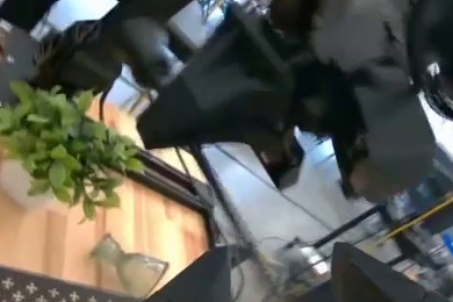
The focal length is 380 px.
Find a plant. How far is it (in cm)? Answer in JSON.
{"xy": [74, 156], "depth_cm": 39.6}
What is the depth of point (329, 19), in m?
0.172
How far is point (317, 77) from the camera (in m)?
0.181
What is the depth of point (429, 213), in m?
2.572
